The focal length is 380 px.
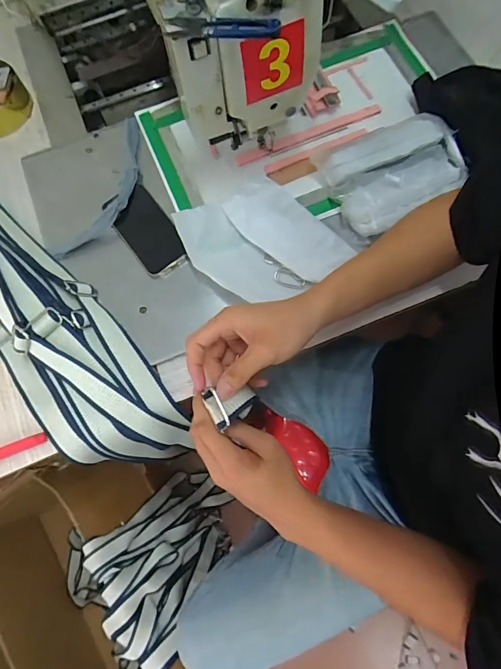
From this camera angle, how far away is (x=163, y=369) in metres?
0.514

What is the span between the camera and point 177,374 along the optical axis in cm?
51.2

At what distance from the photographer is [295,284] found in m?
0.528

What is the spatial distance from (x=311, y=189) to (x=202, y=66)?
236mm

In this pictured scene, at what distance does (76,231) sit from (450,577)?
0.635 metres

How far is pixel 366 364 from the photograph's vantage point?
1.978 ft

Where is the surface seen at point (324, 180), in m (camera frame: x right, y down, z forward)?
(0.110, -0.230, 0.574)

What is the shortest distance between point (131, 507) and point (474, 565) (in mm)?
887

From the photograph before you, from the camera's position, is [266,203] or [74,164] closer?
[266,203]

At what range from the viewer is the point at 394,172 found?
1.797 ft

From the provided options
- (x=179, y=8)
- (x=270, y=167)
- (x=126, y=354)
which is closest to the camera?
(x=179, y=8)

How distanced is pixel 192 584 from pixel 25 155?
848 mm

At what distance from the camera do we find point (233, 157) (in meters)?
0.594

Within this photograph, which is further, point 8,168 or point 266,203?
point 8,168

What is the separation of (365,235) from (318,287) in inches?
6.55

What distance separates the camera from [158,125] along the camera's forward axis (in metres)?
0.608

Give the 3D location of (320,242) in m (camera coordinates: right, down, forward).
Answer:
(0.095, -0.125, 0.519)

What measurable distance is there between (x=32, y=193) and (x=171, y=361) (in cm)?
34.4

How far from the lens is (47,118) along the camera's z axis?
63.8cm

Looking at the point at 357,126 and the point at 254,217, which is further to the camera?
the point at 357,126

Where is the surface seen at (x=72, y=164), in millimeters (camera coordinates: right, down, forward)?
(-280, -268, 603)

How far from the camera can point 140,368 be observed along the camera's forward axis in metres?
0.508

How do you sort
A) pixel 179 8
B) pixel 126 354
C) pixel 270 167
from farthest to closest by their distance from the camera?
pixel 270 167
pixel 126 354
pixel 179 8
